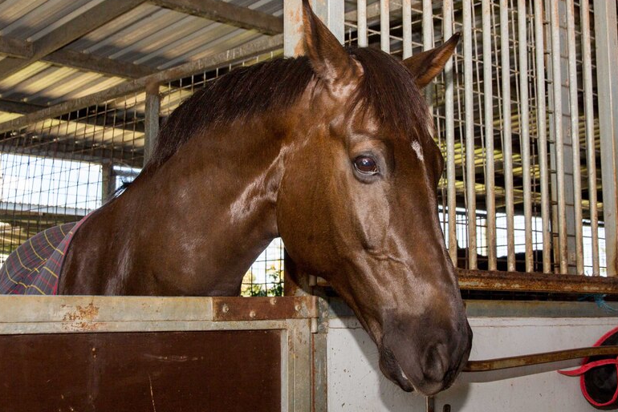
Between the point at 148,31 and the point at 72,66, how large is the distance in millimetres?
963

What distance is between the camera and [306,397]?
1.70m

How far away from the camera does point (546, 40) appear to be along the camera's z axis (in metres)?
2.83

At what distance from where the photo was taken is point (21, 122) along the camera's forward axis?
5.28m

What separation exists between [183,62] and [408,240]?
605 cm

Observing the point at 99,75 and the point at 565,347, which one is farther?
the point at 99,75

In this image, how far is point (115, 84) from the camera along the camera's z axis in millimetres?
7481

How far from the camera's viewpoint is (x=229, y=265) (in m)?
1.85

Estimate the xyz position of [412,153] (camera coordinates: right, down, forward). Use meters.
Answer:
(0.25, -0.13, 1.55)

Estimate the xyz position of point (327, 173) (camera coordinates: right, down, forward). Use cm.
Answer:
(5, -8, 162)

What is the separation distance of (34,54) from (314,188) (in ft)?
18.1

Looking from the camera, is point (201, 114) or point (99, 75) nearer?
point (201, 114)

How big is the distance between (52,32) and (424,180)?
18.0ft

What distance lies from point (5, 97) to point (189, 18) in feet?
9.82

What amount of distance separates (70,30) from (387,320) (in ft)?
17.3

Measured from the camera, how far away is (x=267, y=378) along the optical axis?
1631 mm

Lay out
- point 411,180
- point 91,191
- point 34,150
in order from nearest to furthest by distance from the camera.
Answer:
point 411,180 → point 34,150 → point 91,191

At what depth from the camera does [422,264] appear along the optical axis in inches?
57.3

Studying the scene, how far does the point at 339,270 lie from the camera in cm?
161

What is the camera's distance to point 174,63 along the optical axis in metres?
7.02

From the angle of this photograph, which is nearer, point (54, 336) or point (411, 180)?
point (54, 336)

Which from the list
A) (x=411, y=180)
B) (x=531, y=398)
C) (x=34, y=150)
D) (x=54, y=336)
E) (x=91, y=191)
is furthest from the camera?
(x=91, y=191)

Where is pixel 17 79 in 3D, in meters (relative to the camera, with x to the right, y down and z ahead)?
(-3.28, -1.42, 7.18)
